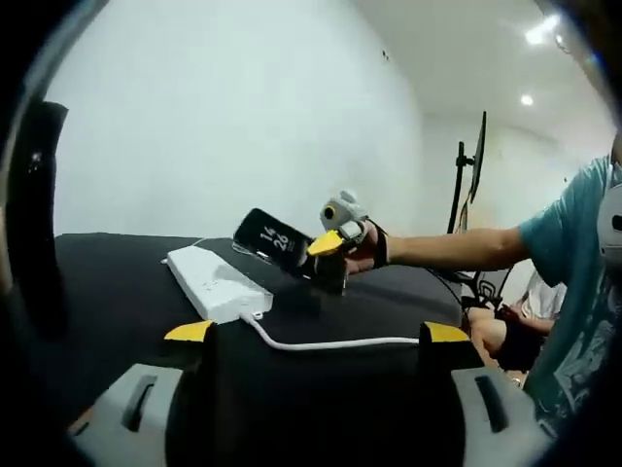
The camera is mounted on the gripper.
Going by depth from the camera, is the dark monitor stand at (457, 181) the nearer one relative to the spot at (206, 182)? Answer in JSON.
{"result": false}
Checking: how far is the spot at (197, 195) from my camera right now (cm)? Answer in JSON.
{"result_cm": 54.4}
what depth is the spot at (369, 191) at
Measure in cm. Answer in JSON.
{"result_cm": 133.4}
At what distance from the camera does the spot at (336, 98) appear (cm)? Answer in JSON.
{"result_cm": 89.4}
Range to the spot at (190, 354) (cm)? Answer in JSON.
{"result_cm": 6.8}
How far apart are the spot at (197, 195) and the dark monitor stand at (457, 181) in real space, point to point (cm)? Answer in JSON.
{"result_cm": 124.7}
